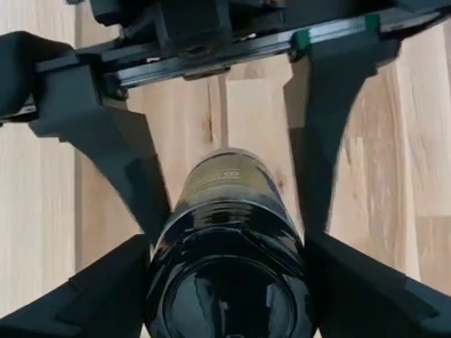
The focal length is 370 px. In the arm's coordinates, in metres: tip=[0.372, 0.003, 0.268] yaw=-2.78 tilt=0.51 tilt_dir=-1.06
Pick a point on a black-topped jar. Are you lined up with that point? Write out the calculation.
Black-topped jar: at (231, 312)
Going straight down, the gripper lands at: (231, 248)
Error right in the image ≈ 0.000 m
Error up in the image ≈ -0.015 m
Image right, in the arm's axes = (cos(yaw), sin(yaw)) = (cos(-2.78), sin(-2.78)) = (-0.935, -0.354)
Image up, in the arm's axes = (-sin(yaw), cos(yaw)) = (0.354, -0.935)
Move = error right × image right + error up × image up = 0.000 × (-0.935, -0.354) + (-0.015) × (0.354, -0.935) = (-0.005, 0.014) m
Goal = tip + move = (0.372, 0.003) + (-0.005, 0.014) = (0.367, 0.017) m
Length of the move = √((-0.005)² + 0.014²) = 0.015 m
Lined up (within 0.02 m)? 0.015 < 0.02, so yes
